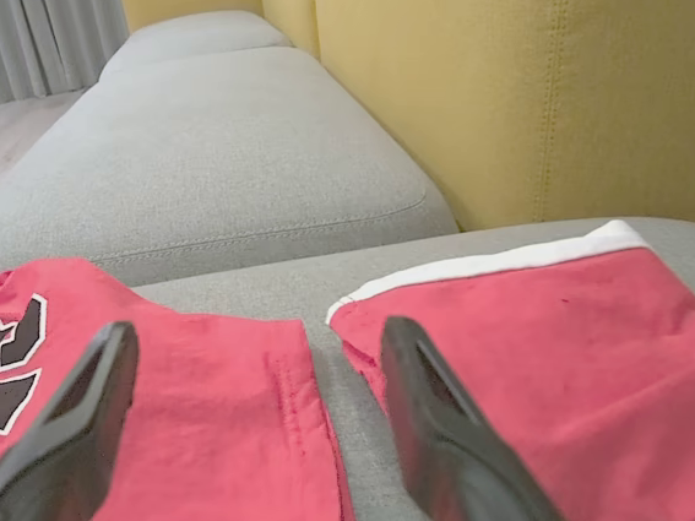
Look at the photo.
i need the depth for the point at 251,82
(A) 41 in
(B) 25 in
(A) 41 in
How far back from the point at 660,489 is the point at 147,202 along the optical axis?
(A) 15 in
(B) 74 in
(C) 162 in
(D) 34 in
(A) 15 in
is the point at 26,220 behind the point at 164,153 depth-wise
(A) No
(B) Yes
(A) No
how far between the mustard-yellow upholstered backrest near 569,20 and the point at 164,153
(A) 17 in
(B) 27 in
(A) 17 in
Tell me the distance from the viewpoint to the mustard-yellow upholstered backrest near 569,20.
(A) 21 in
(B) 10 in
(A) 21 in
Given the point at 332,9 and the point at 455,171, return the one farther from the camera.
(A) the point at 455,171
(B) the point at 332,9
(B) the point at 332,9
